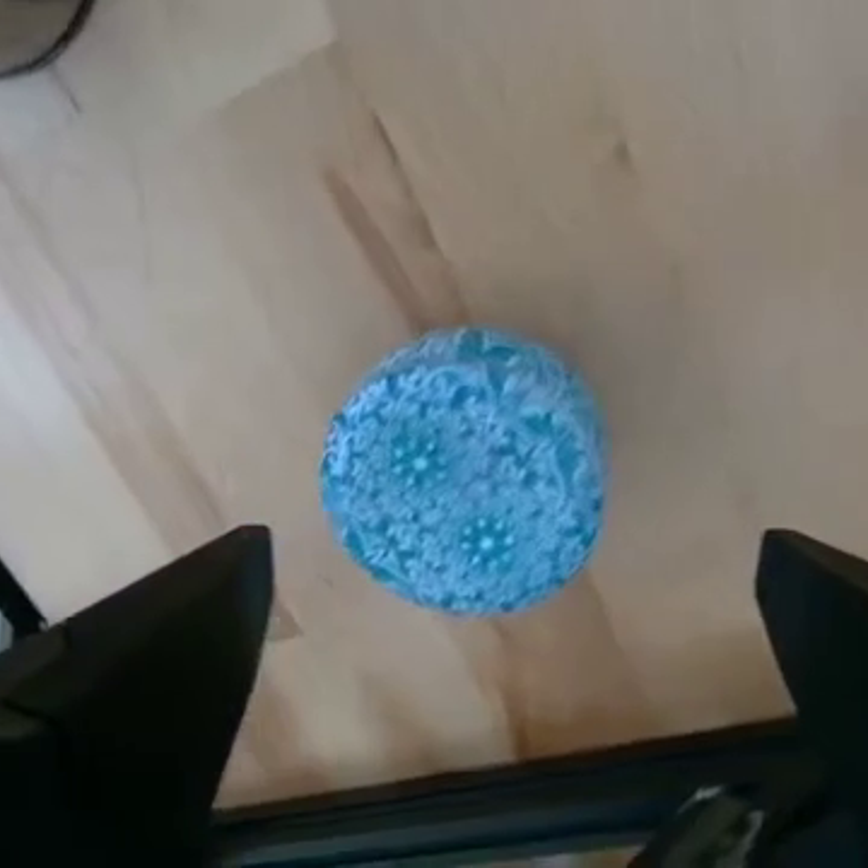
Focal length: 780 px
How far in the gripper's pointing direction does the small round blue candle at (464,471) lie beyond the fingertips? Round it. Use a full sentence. The forward offset of the small round blue candle at (464,471) from the gripper's fingertips along the gripper's pointing direction is 4 centimeters.
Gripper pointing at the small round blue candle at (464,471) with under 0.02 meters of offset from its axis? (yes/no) Yes
